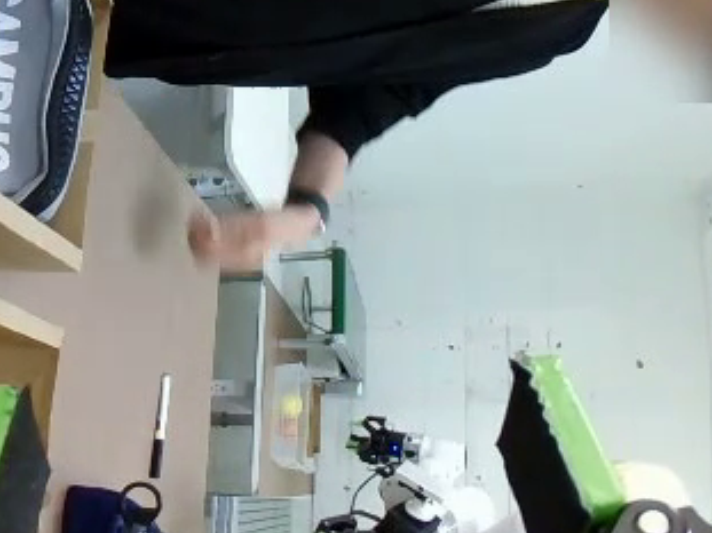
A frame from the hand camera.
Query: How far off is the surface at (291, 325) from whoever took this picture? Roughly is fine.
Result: Around 2407 mm
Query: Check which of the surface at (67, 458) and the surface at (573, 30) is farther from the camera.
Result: The surface at (573, 30)
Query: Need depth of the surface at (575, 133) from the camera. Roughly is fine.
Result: Around 3650 mm
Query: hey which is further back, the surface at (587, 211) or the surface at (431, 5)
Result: The surface at (587, 211)
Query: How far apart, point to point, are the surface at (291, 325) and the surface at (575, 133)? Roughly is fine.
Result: Around 1877 mm
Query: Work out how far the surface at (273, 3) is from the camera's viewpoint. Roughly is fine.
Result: Around 822 mm
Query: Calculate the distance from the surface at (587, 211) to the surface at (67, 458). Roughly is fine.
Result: Around 3533 mm
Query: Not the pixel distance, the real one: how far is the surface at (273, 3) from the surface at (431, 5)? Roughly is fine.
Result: Around 165 mm
